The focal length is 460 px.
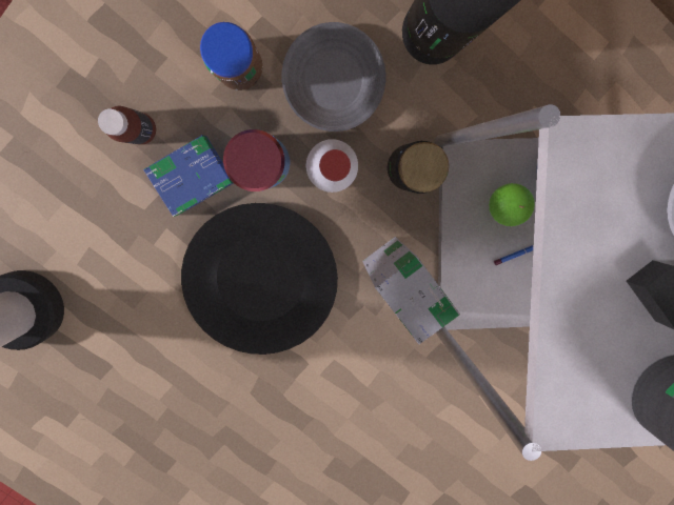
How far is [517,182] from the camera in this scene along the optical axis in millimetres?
668

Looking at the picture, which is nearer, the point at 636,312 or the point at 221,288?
the point at 636,312

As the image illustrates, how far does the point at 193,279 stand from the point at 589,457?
0.702 m

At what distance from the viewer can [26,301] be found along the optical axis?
2.123 feet

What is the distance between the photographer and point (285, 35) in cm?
63.6

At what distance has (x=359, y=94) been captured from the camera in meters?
0.649

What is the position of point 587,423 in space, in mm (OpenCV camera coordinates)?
(215, 147, 399)

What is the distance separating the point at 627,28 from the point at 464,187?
314mm

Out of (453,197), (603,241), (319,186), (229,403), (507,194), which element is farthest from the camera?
(229,403)

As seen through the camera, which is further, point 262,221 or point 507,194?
point 262,221

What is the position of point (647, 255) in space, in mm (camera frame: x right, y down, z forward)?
(250, 2, 374)

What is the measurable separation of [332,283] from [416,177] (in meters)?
0.205

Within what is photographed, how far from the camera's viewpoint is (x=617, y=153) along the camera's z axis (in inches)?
14.11

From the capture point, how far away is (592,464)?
77.3 cm

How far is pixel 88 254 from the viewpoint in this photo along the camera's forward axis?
26.71 inches

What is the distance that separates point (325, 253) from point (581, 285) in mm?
370

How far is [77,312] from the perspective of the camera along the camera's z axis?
0.693 metres

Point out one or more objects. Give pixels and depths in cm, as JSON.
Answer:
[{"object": "plate", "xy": [259, 278], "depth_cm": 69.1}, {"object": "box", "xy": [189, 176], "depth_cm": 63.7}, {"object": "bottle", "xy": [332, 165], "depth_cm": 44.2}]
